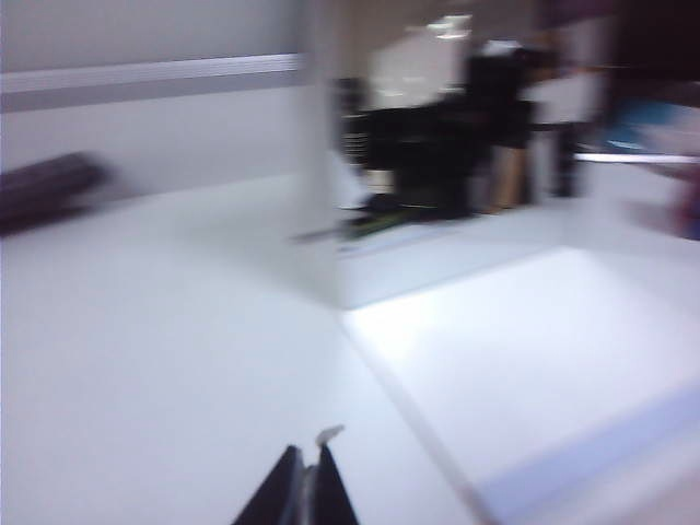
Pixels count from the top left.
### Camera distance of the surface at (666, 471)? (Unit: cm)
21 cm.

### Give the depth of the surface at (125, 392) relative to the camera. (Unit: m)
0.26 m.

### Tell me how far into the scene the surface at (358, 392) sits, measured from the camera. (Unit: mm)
256 mm.

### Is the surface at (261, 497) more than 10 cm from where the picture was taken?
No.

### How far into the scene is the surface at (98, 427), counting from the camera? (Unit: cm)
24 cm.

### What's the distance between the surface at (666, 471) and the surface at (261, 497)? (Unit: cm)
20 cm.

